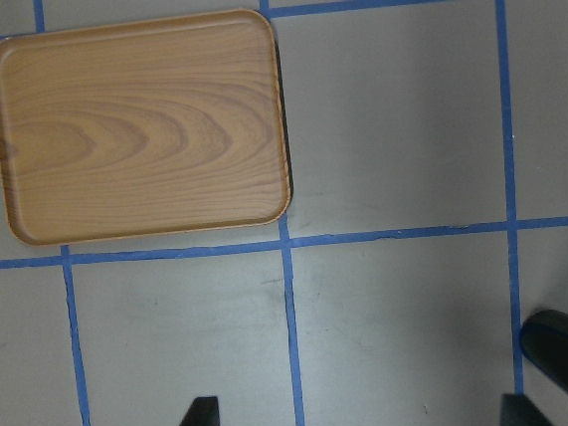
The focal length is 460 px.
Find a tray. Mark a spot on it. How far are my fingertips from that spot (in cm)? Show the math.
Where the fingertips would meet: pixel (356, 405), depth ≈ 16.0 cm
Tray: pixel (142, 126), depth ≈ 49.0 cm
Forward = object depth - fingertip depth = 49.0 - 16.0 = 33.0 cm
Right of the fingertips ≈ -20.4 cm
Down from the fingertips ≈ -17.7 cm
Total distance = √(forward² + right² + down²) = √(33.0² + (-20.4)² + (-17.7)²) = 42.6 cm
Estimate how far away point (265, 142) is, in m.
0.49
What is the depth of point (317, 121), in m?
0.49
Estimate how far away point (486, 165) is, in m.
0.48
